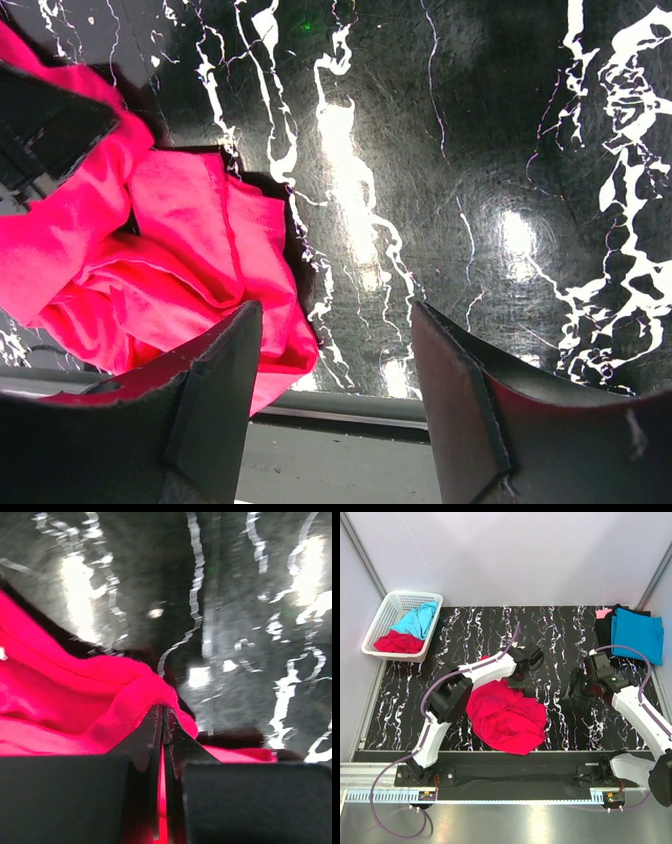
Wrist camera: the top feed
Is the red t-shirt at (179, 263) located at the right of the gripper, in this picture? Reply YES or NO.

NO

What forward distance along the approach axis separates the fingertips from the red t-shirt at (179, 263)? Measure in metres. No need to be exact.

approximately 0.10 m

